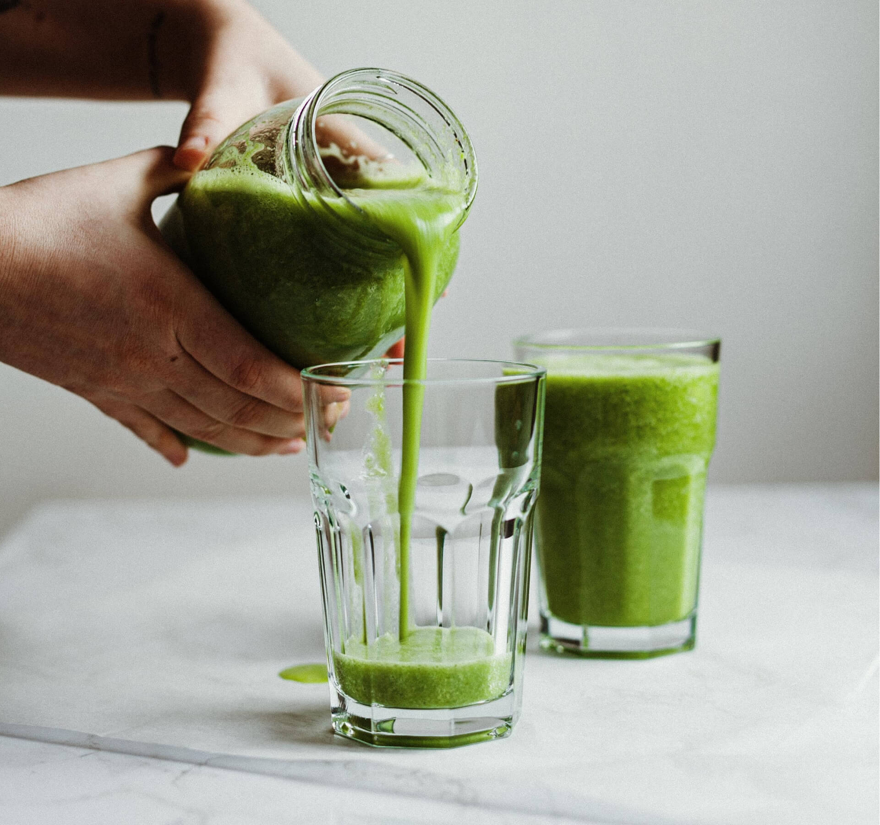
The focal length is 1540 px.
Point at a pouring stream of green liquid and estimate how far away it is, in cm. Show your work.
Position in the image: (423, 261)
Edge pixels: (402, 637), (416, 190)
Size in pixels = √((416 - 402)² + (637 - 190)²) = 447 px
Actual size ≈ 16.3 cm
Depth = focal length · actual size / size in pixels = 1540 · 16.3 / 447 = 56.2 cm
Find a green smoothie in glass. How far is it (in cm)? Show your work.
Position in the image: (623, 488)
Edge pixels: (618, 654), (628, 334)
Size in pixels = √((628 - 618)² + (654 - 334)²) = 320 px
Actual size ≈ 13.7 cm
Depth = focal length · actual size / size in pixels = 1540 · 13.7 / 320 = 65.9 cm
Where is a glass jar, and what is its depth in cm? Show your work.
Position in the image: (316, 217)
Edge pixels: (237, 317), (424, 87)
Size in pixels = √((424 - 237)² + (317 - 87)²) = 296 px
Actual size ≈ 11.4 cm
Depth = focal length · actual size / size in pixels = 1540 · 11.4 / 296 = 59.3 cm
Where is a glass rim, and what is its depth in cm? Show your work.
Position in the image: (426, 381)
Edge pixels: (301, 374), (545, 372)
Size in pixels = √((545 - 301)² + (374 - 372)²) = 244 px
Actual size ≈ 8.8 cm
Depth = focal length · actual size / size in pixels = 1540 · 8.8 / 244 = 55.5 cm
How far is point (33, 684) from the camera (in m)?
0.625
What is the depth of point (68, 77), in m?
0.839
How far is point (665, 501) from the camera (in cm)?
66.3
